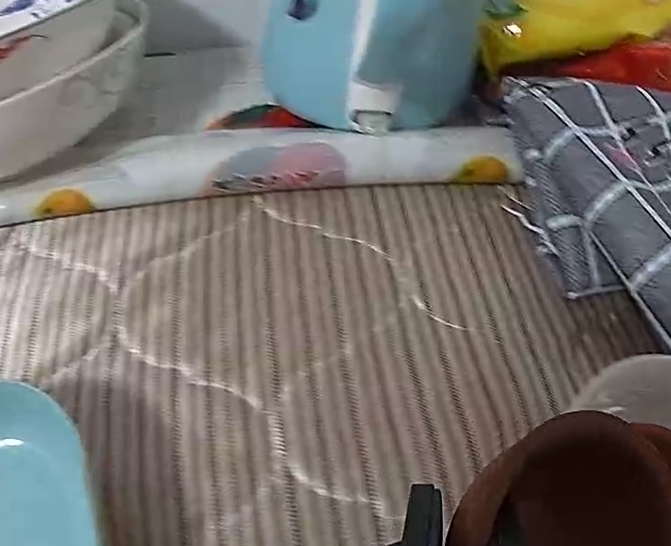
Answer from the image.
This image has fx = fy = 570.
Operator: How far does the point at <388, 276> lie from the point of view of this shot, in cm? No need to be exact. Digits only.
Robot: 30
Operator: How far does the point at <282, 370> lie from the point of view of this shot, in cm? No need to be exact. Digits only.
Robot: 26
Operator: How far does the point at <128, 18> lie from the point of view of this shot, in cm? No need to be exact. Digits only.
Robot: 33
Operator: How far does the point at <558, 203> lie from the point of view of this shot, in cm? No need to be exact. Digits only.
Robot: 30
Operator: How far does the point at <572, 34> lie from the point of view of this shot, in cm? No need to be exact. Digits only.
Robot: 37
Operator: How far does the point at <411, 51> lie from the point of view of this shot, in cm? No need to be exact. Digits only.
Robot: 28
